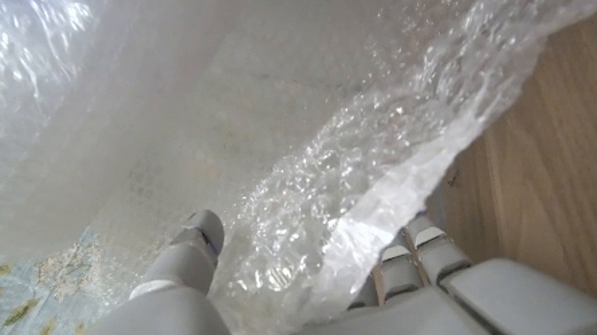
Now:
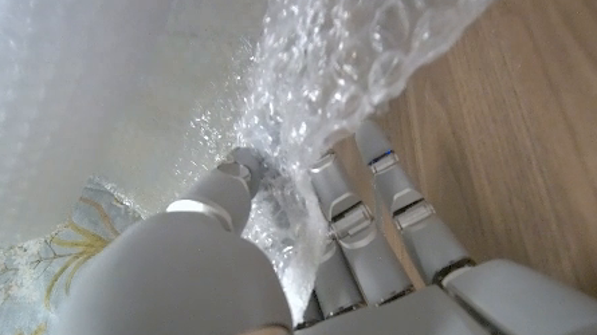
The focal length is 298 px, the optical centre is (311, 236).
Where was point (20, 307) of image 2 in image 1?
[86, 300]
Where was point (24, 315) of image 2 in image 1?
[88, 308]
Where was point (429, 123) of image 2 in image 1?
[512, 153]
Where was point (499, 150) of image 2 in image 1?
out of view
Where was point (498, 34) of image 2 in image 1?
out of view
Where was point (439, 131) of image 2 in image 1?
[524, 160]
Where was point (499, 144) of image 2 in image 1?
out of view
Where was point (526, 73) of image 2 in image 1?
out of view
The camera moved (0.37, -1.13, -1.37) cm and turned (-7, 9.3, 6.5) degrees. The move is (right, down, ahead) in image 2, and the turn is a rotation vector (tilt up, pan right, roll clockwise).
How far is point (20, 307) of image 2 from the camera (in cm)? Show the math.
Match in image 1: (86, 300)
Lens distortion: small
Without the rotation = (86, 300) rotated by (7, -9.3, -6.5) degrees = (15, 300)
Parallax in y = 300 − 307 = -7 px, too small to triangulate
Depth ≈ 41.1 cm
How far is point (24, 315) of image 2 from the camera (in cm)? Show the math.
Match in image 1: (88, 308)
Lens distortion: small, but non-square pixels can throw off triangulation
Depth ≈ 40.7 cm
